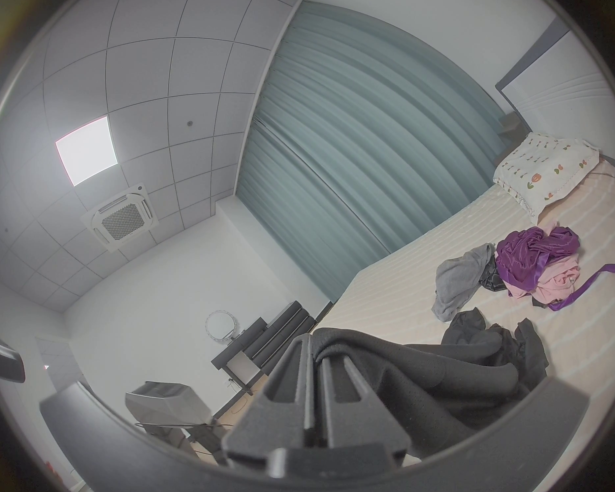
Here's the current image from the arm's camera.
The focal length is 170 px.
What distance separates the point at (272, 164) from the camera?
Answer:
Its depth is about 7.4 feet.
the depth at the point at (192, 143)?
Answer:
About 5.6 feet from the camera.
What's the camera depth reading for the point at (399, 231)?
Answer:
Roughly 5.4 feet.
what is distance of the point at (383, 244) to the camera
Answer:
6.0 feet, roughly.
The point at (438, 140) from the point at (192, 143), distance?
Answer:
Around 8.6 feet, point to point.
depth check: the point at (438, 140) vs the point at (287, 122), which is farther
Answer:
The point at (287, 122), I'd say.
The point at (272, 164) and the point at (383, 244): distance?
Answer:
Estimated: 5.9 feet.
